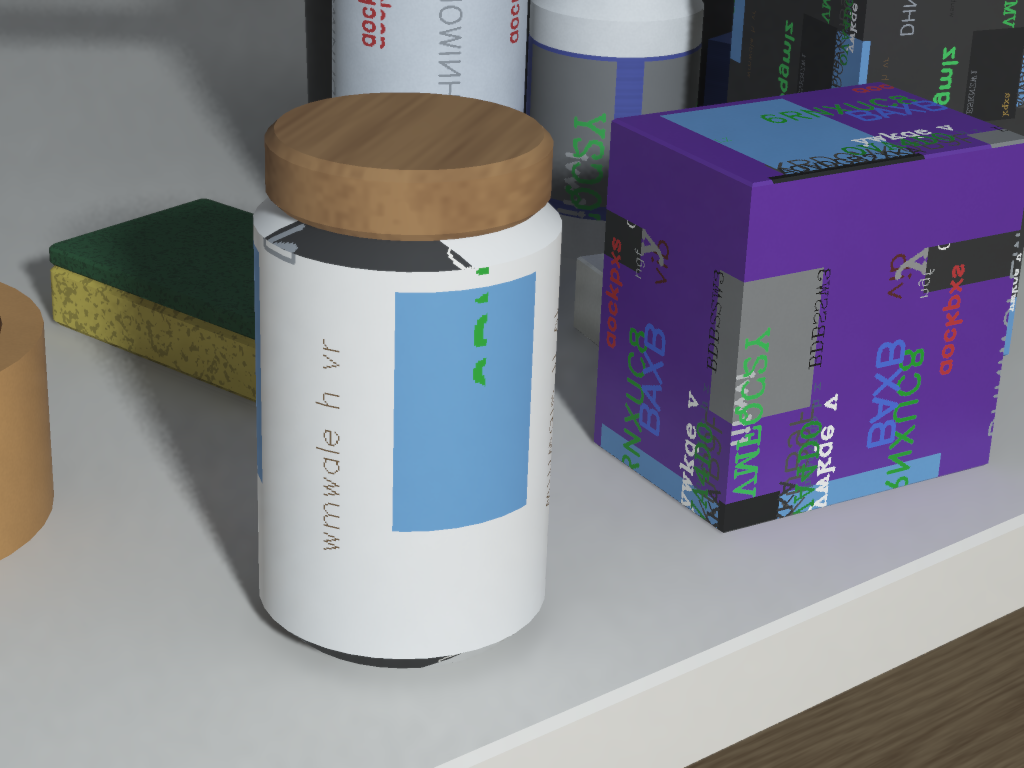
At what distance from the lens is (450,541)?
0.448 metres

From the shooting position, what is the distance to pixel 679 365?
533 mm

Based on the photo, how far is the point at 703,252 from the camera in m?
0.515

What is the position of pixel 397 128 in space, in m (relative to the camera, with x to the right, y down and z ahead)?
(-0.024, -0.054, 0.444)

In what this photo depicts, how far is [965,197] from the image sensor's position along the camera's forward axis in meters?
0.531

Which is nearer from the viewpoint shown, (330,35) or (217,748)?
(217,748)

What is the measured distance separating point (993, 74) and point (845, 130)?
88mm

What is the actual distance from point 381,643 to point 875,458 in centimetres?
15.9

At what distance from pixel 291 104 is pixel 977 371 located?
0.401 meters

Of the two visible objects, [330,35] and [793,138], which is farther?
[330,35]

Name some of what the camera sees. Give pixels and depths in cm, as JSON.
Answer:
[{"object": "jar", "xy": [405, 374], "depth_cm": 43.0}]

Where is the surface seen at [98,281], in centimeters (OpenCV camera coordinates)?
(-12.3, -3.1, 62.3)

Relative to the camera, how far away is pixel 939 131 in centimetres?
53.9

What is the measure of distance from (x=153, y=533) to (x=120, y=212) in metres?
0.247

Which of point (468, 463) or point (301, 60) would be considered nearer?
point (468, 463)

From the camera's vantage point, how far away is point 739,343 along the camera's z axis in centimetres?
50.9

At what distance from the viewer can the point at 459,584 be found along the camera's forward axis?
45.3cm

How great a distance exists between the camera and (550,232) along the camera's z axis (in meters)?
0.443
